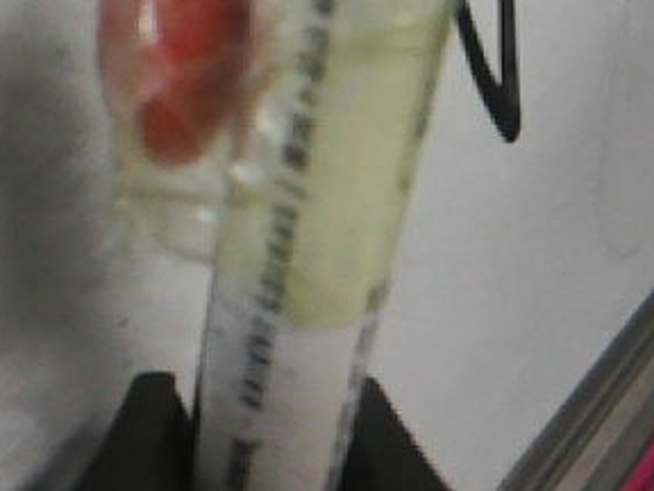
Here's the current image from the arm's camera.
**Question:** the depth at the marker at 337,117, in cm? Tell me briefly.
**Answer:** The marker at 337,117 sits 7.7 cm from the camera.

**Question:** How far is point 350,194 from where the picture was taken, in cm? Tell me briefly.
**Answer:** In camera coordinates, point 350,194 has a depth of 8.0 cm.

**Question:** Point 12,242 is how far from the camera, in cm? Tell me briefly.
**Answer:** From where the picture was taken, point 12,242 is about 11.8 cm away.

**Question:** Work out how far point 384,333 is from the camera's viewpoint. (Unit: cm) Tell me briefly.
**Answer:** The depth of point 384,333 is 16.3 cm.

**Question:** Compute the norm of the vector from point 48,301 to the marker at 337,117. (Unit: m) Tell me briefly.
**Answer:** A string stretched from point 48,301 to the marker at 337,117 would measure 0.057 m.

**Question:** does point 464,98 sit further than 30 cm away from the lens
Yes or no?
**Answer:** no

